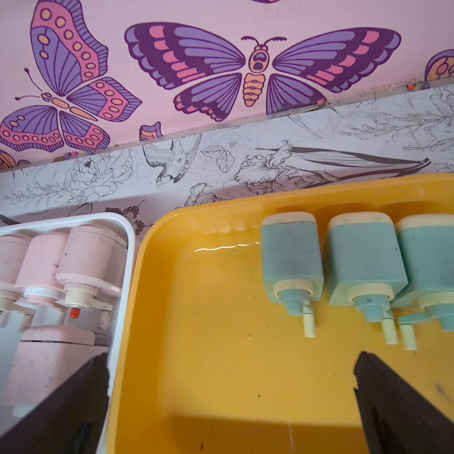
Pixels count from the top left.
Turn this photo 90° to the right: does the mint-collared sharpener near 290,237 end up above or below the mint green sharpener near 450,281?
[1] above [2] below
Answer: 1
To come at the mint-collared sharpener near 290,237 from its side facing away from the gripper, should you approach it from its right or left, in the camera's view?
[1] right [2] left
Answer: 1
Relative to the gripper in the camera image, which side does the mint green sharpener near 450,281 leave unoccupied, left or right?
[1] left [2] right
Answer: 1
